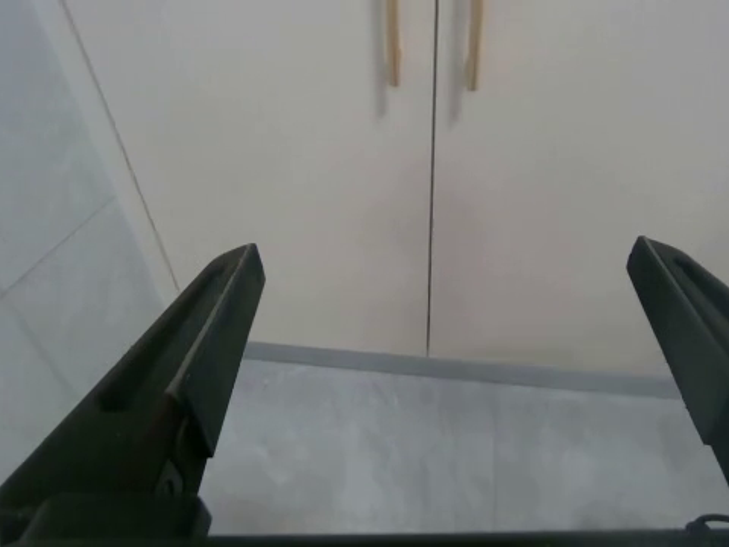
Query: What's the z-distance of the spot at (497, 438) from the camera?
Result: about 31.7 inches
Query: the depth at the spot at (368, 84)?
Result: about 20.8 inches
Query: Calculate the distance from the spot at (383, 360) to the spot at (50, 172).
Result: about 22.9 inches
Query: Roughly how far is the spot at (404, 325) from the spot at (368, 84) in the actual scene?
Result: about 14.9 inches
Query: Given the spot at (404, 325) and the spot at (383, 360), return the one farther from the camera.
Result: the spot at (383, 360)
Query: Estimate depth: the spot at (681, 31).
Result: about 17.0 inches
